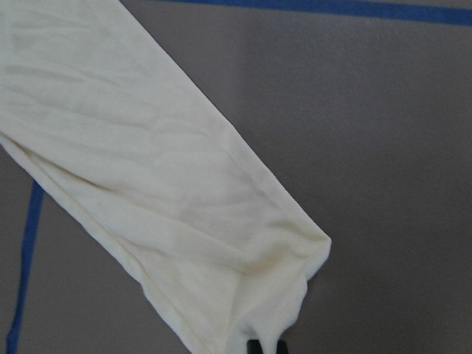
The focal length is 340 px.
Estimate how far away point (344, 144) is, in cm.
21.3
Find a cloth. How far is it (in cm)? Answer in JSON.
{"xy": [105, 121], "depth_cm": 23.8}
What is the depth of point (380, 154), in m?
0.209
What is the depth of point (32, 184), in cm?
24.5
